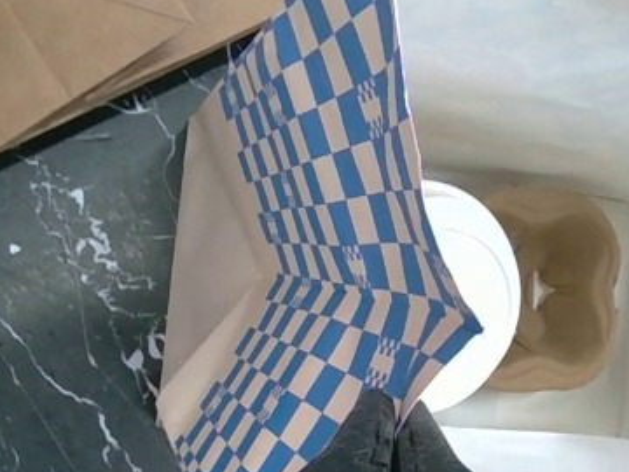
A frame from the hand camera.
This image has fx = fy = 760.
| camera-to-surface at (27, 282) distance | 36.2 centimetres. |
| distance camera to the surface at (399, 275) | 16.7 centimetres. |
| the surface at (114, 212) depth from viewpoint | 37.5 centimetres. |
| the surface at (481, 359) distance from the surface at (486, 180) | 12.6 centimetres. |
| the surface at (44, 20) distance from lens | 31.8 centimetres. |
